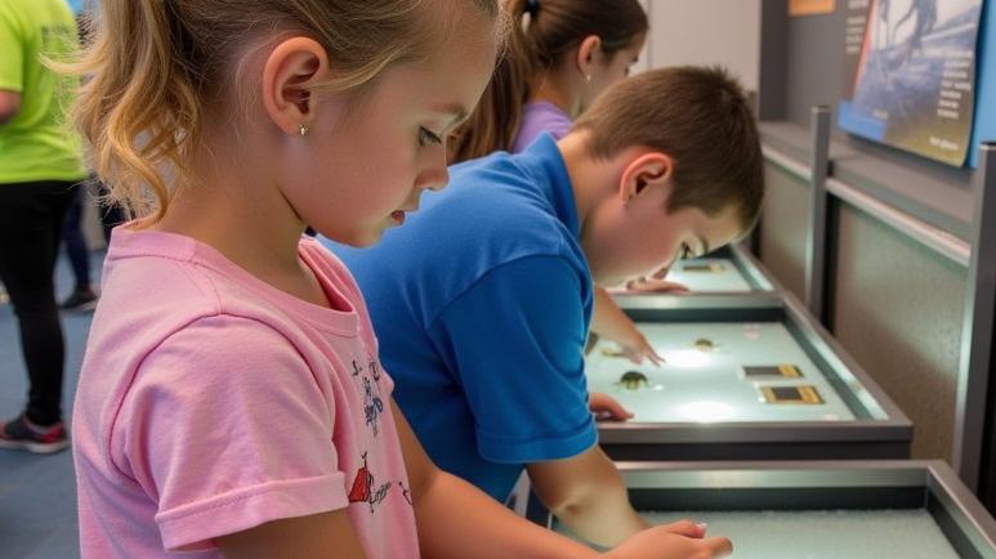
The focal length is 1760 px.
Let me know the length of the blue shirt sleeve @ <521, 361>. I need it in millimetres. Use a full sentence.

Measured along its longest side, the blue shirt sleeve @ <521, 361> is about 157 mm.

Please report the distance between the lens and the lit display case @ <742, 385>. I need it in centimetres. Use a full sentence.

Relative to the camera, the lit display case @ <742, 385> sits at a depth of 207 cm.

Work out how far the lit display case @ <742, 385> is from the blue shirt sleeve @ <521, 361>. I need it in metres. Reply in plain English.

Straight-line distance, the lit display case @ <742, 385> to the blue shirt sleeve @ <521, 361>: 0.72 m.

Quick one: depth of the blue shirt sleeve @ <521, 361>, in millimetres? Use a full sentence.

The blue shirt sleeve @ <521, 361> lies at roughly 1381 mm from the camera.

